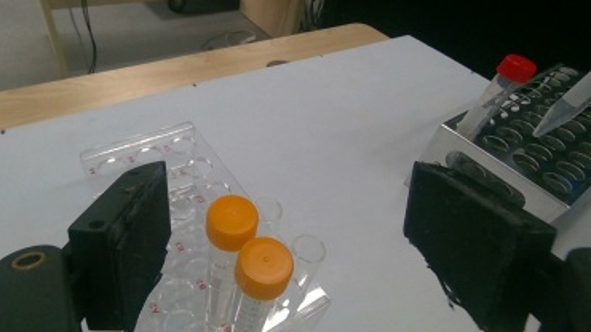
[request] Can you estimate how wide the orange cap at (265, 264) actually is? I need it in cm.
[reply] about 2.0cm
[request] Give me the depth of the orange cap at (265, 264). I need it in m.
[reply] about 0.123m
